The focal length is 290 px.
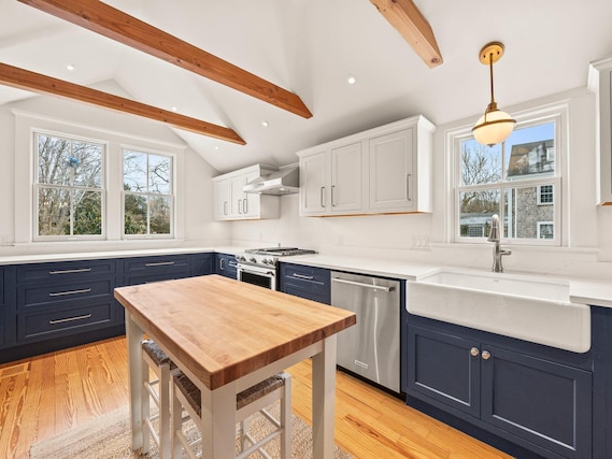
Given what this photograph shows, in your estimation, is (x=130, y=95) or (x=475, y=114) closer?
(x=475, y=114)

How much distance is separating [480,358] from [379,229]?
1528 millimetres

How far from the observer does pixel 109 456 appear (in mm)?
1597

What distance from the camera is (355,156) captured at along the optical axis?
2.78m

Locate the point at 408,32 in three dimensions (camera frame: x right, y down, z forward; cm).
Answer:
(60, -116, 169)

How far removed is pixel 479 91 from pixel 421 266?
142 cm

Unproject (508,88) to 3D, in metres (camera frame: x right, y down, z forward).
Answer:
(1.44, -1.00, 2.04)

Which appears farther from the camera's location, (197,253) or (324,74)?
(197,253)

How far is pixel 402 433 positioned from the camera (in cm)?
179

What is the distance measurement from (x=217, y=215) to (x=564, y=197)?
14.1 ft

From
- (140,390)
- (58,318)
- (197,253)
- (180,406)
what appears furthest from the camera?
(197,253)

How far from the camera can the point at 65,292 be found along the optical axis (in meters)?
2.98

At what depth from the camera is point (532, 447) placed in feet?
4.99

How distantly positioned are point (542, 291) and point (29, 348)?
14.7 ft

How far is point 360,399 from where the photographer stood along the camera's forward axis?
7.03 feet

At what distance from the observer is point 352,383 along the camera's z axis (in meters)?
2.36

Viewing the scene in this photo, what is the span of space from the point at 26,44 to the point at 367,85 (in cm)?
289

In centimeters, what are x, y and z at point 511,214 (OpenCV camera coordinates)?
(161, -12, 225)

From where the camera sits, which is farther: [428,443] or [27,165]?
[27,165]

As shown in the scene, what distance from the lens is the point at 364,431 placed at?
5.94ft

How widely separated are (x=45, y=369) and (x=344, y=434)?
2744 mm

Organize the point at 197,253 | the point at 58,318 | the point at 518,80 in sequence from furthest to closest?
the point at 197,253 → the point at 58,318 → the point at 518,80

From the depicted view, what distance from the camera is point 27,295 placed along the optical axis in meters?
2.78
